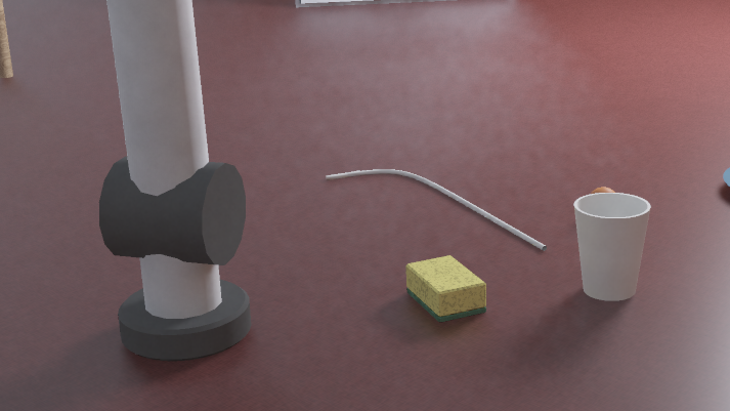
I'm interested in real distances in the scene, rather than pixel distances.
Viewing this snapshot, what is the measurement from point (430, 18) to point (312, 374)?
1.77 metres

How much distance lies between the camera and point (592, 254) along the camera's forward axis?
122.9cm

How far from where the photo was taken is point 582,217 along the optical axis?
48.09 inches

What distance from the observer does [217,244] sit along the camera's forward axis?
3.743 feet

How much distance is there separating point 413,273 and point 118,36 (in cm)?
41.0

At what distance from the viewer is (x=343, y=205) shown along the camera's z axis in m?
1.56

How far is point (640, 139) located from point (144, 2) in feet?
3.19

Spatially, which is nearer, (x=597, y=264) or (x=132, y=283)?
(x=597, y=264)

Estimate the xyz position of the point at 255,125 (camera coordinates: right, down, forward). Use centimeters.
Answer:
(-18.6, -13.6, 195.0)

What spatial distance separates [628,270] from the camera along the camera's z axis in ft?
4.03

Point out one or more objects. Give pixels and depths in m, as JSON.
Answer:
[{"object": "cup", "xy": [610, 243], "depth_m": 1.212}, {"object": "sponge", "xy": [445, 288], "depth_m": 1.208}]

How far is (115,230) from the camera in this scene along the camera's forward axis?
113.7 centimetres

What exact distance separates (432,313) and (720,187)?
55.8cm

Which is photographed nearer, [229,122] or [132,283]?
[132,283]

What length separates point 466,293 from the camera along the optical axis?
47.72 inches

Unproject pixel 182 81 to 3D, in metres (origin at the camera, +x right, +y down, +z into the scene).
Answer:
(-0.173, -0.118, 1.090)

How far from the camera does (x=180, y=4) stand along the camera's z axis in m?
1.07

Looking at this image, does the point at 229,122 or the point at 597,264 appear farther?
the point at 229,122
